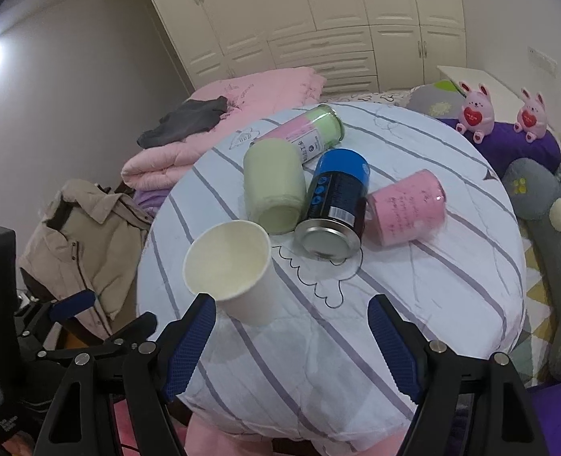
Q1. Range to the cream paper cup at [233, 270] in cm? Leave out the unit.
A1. 21.4

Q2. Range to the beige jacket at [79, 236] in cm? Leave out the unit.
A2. 64.2

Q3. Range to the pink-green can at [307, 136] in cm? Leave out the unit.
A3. 32.9

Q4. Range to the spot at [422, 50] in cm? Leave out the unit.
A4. 129.3

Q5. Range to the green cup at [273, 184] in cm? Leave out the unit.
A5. 26.7

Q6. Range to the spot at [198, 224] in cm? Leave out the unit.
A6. 35.5

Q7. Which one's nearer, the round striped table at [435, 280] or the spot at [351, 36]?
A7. round striped table at [435, 280]

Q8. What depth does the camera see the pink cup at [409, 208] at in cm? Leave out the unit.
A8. 19.7

